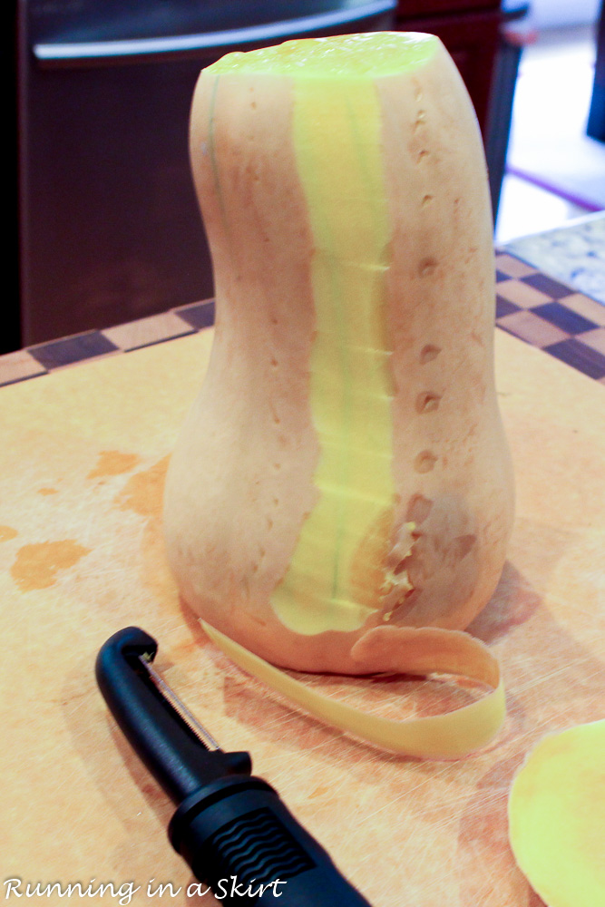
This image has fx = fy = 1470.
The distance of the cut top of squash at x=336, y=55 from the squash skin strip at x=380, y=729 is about 8.5 in.
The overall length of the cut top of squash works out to 2.8 in.
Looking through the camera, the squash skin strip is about 18.9 in away.
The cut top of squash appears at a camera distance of 18.2 in.
